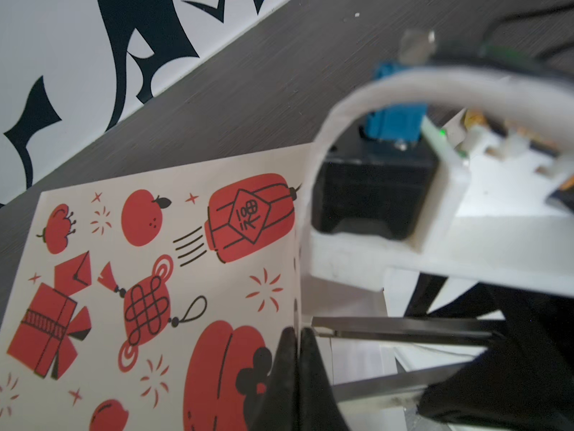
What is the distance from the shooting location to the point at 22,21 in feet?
0.895

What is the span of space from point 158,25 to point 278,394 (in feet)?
1.459

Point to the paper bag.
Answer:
(152, 283)

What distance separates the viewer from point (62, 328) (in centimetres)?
27.3

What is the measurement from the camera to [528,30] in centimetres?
28.7

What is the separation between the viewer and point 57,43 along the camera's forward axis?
11.84 inches

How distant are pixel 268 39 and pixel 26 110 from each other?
0.346 m

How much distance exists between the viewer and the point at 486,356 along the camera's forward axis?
0.090 metres

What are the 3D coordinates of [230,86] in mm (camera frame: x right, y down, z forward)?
(-83, -179, 354)

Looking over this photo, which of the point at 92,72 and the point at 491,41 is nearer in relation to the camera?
the point at 491,41

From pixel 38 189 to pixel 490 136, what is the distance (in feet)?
1.685

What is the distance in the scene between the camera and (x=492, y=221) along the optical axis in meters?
0.075

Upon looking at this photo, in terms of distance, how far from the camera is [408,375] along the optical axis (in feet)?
0.435

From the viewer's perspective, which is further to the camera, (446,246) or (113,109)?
(113,109)

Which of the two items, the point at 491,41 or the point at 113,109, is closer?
the point at 491,41

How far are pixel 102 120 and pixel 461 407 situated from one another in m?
0.518

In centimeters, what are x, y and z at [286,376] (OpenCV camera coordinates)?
(0.0, 4.4, 7.2)

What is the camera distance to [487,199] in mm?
73
